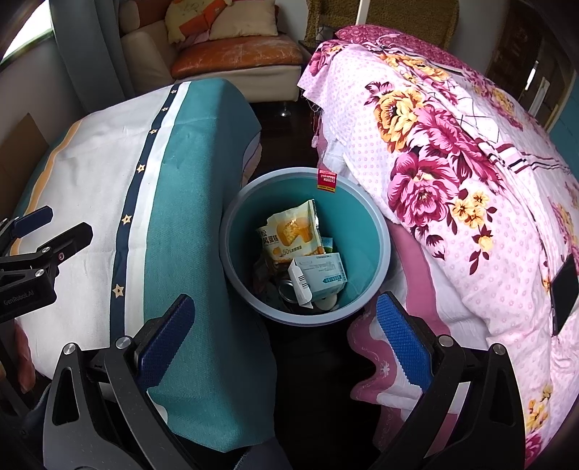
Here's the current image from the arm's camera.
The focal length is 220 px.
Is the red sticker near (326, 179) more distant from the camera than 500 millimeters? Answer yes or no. No
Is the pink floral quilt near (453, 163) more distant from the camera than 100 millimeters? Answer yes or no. Yes
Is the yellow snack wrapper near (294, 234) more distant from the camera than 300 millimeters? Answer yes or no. Yes
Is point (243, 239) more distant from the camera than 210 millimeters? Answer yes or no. Yes
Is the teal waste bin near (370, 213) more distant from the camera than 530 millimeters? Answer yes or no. No
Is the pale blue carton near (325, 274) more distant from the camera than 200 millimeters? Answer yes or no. Yes
